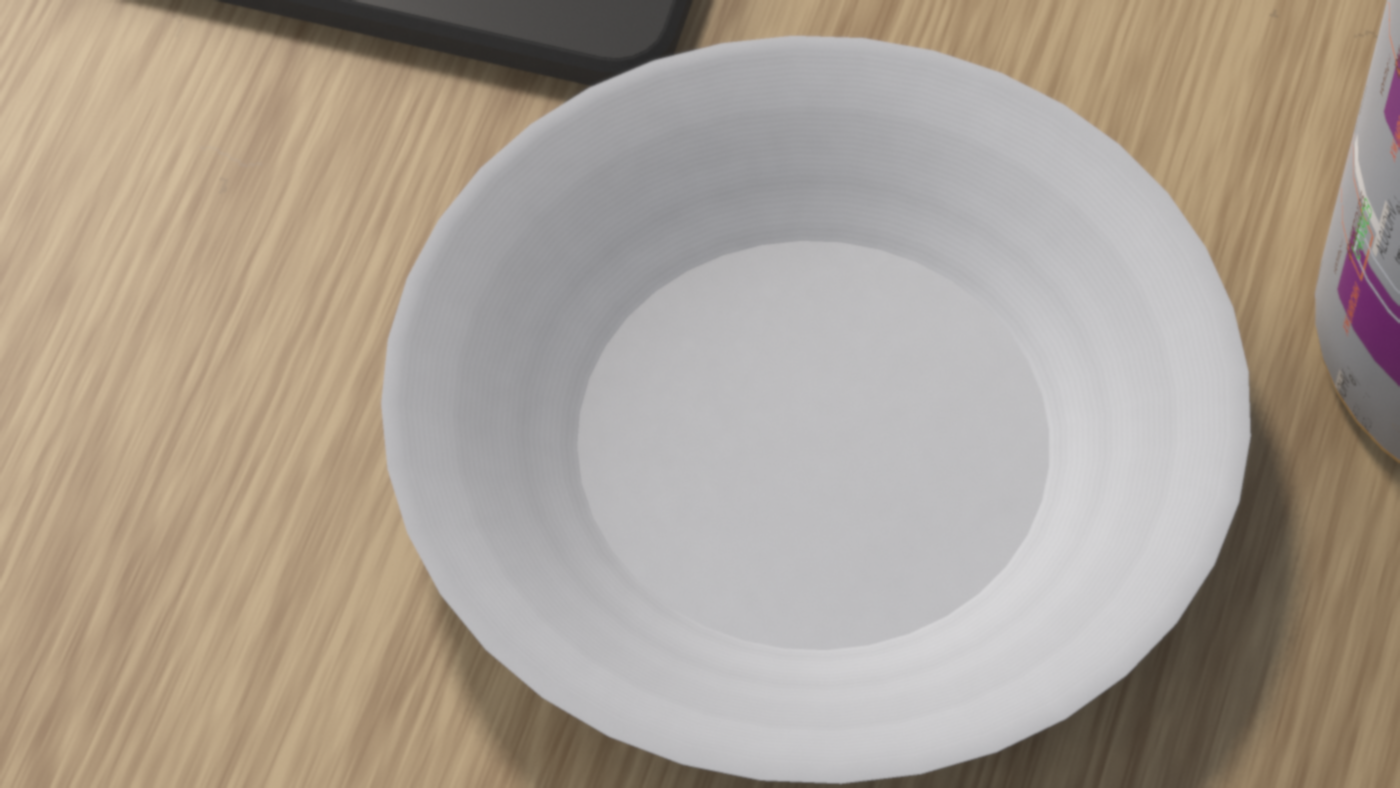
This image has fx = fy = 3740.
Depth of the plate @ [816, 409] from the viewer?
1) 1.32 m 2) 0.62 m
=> 2
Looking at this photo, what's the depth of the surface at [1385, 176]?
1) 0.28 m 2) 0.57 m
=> 2
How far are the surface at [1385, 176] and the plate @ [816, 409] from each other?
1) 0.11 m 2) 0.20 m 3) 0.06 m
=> 1
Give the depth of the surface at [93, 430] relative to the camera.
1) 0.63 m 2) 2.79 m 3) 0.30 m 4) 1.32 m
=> 1
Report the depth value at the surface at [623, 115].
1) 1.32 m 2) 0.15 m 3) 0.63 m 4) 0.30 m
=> 3
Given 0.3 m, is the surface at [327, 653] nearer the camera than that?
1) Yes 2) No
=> 2
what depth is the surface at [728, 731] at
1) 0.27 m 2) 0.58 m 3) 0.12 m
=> 2
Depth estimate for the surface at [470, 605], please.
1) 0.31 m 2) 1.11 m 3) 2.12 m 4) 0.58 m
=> 4
